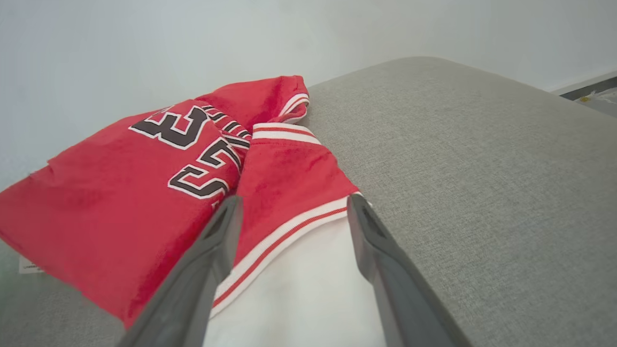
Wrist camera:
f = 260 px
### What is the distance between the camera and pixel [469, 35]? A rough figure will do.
62cm

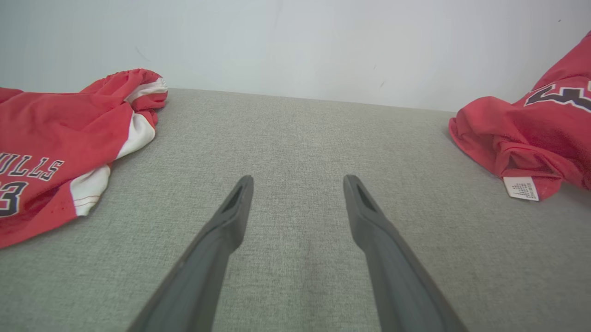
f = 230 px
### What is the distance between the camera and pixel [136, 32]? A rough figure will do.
47cm

